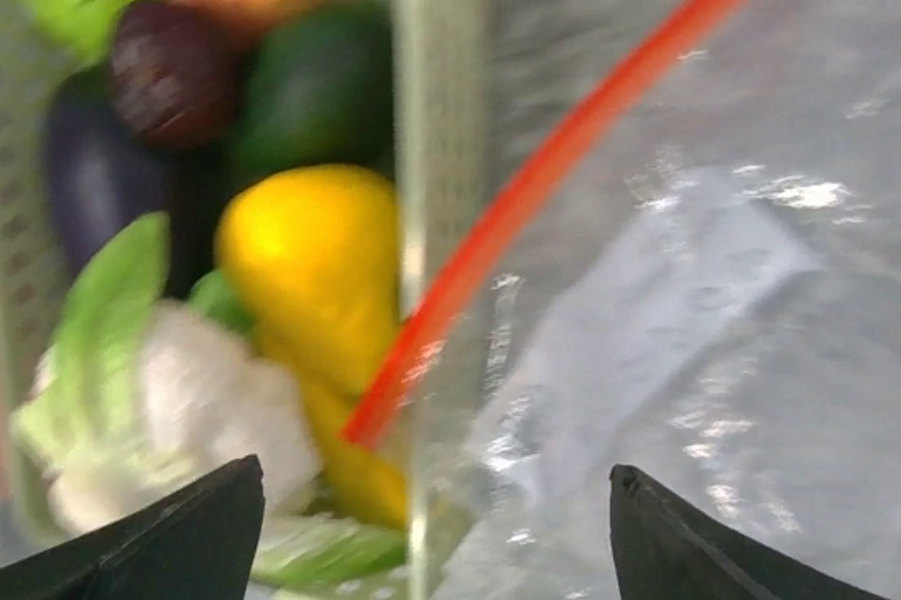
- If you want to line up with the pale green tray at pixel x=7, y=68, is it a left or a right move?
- left
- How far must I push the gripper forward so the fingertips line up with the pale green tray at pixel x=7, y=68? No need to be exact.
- about 0.21 m
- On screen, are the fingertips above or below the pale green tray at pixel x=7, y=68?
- below
